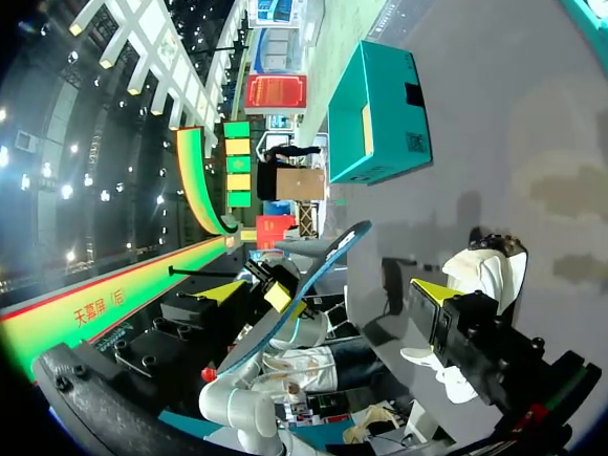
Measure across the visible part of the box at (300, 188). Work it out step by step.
Real size ≈ 71.6 cm
Opposite edges: (300, 169), (300, 199)
Size in pixels = 199 - 169 = 30 px
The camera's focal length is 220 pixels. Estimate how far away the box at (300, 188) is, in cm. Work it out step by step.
Distance = focal length · real size / size in pixels = 220 · 71.6 / 30 = 525.1 cm
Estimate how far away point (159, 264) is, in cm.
520.6
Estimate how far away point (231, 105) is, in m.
7.308
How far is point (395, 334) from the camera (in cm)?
54.8
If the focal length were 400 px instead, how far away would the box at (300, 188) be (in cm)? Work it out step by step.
Distance = focal length · real size / size in pixels = 400 · 71.6 / 30 = 954.7 cm
